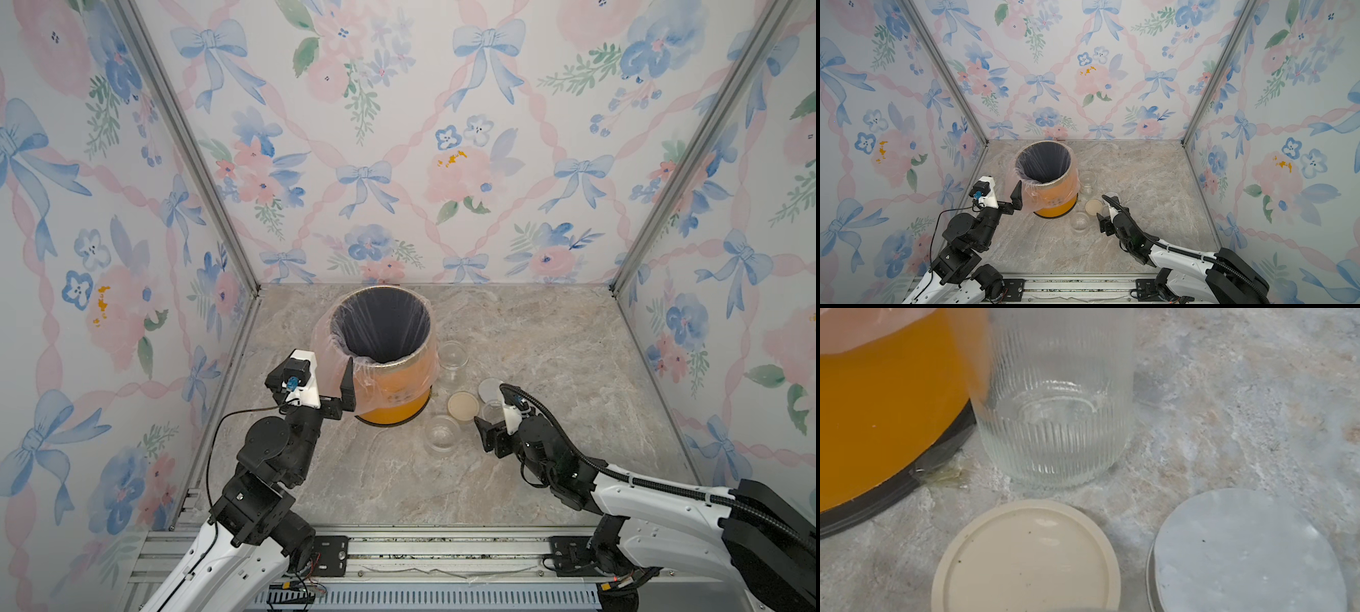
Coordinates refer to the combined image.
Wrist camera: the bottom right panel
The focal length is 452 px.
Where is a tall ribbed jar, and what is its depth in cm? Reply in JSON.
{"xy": [1056, 359], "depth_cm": 17.2}
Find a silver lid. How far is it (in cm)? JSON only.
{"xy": [1248, 582], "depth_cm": 19.7}
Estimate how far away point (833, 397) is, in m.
0.181
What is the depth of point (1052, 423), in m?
0.199
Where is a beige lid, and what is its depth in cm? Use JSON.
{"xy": [1026, 575], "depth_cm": 19.8}
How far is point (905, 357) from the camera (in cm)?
19.5
